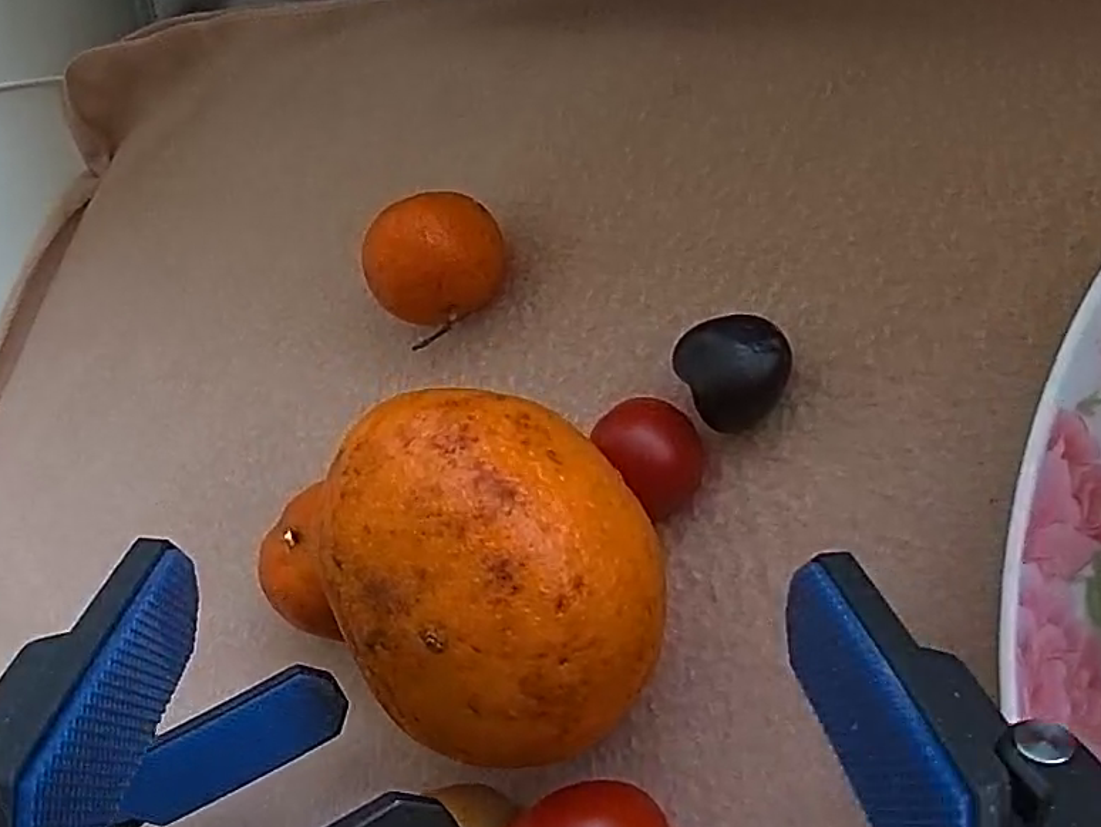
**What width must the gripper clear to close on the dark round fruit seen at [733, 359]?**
~2.3 centimetres

